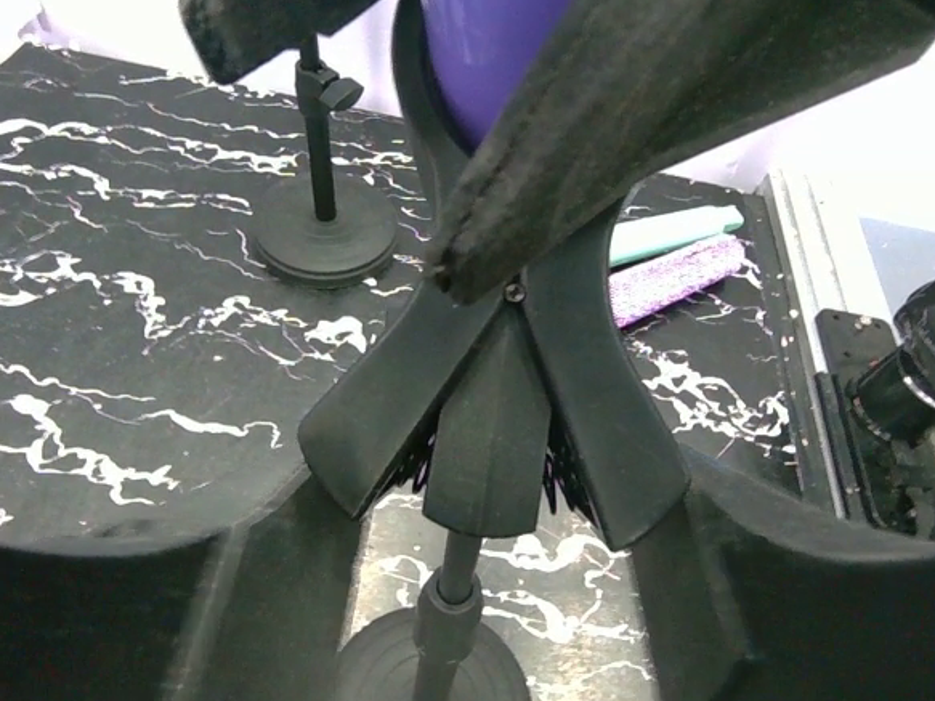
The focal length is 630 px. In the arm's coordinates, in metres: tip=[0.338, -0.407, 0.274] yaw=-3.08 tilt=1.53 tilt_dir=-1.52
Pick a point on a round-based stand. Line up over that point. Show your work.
Round-based stand: at (308, 251)
Going straight down, the gripper lands at: (417, 642)
Error right in the image ≈ -0.105 m
Error up in the image ≈ 0.262 m
Image right, in the arm's axes = (cos(yaw), sin(yaw)) = (cos(-3.08), sin(-3.08)) = (-0.998, -0.062)
Image up, in the arm's axes = (-sin(yaw), cos(yaw)) = (0.062, -0.998)
Move = error right × image right + error up × image up = -0.105 × (-0.998, -0.062) + 0.262 × (0.062, -0.998) = (0.121, -0.255) m
New position = tip + move = (0.338, -0.407) + (0.121, -0.255) = (0.459, -0.662) m
Length of the move = √(0.121² + (-0.255)²) = 0.282 m
Lined up already (within 0.02 m)? 0.282 ≥ 0.02, so no
